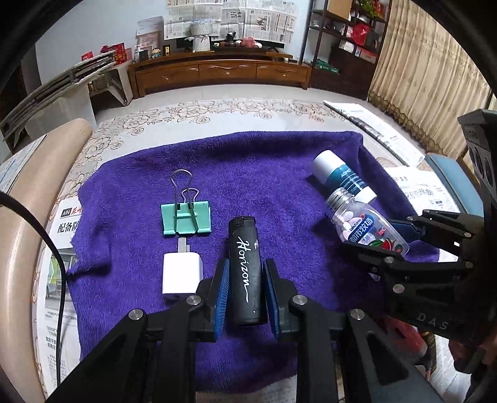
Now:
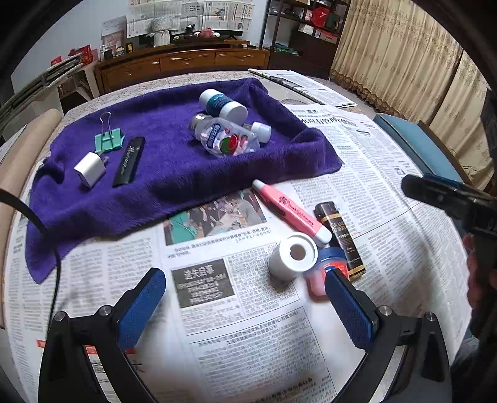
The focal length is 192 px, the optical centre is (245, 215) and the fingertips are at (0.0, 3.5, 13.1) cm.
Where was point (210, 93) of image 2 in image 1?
[332, 161]
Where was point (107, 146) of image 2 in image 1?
[185, 227]
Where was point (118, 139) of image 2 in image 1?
[206, 219]
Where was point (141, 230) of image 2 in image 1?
[277, 380]
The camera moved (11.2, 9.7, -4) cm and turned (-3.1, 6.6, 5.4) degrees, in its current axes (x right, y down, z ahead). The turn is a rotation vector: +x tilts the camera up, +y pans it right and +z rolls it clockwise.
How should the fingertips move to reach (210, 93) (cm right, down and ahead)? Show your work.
Same point in image 1: (332, 161)
Lens distortion: too large to triangulate
Depth by eye: about 22.5 cm
Right of the camera: about -4.9 cm
Down from the camera: about -17.1 cm
From the fingertips = (right, down, depth) - fingertips = (-4.9, -17.1, 22.5) - (0.0, 3.5, 13.1) = (-4.9, -20.6, 9.4) cm
Between the fingers? no
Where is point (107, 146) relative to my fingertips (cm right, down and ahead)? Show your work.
Same point in image 1: (185, 227)
Lens distortion: too large to triangulate
Depth by eye: about 18.8 cm
Right of the camera: about -18.0 cm
Down from the camera: about -9.1 cm
From the fingertips = (right, down, depth) - fingertips = (-18.0, -9.1, 18.8) - (0.0, 3.5, 13.1) = (-18.0, -12.6, 5.7) cm
Between the fingers? no
